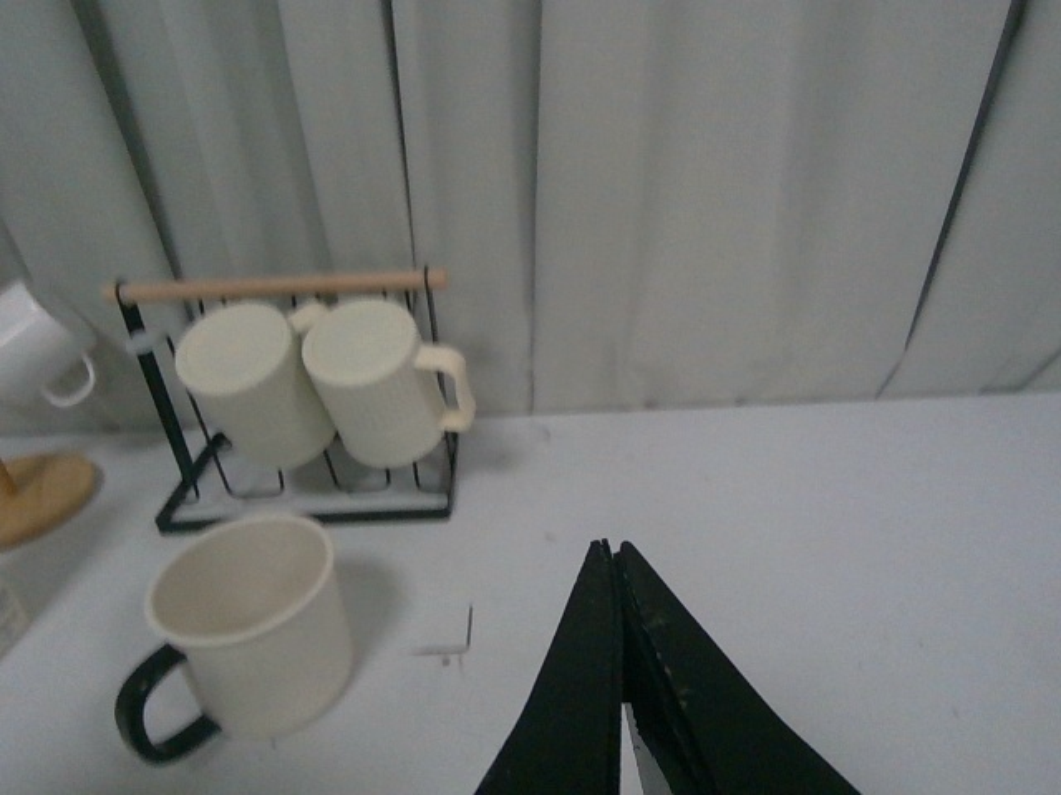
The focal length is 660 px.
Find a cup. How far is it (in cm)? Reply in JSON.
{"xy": [244, 608], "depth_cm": 38.6}
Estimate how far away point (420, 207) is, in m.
0.49
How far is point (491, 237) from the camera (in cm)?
51.3
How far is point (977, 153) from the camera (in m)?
0.49
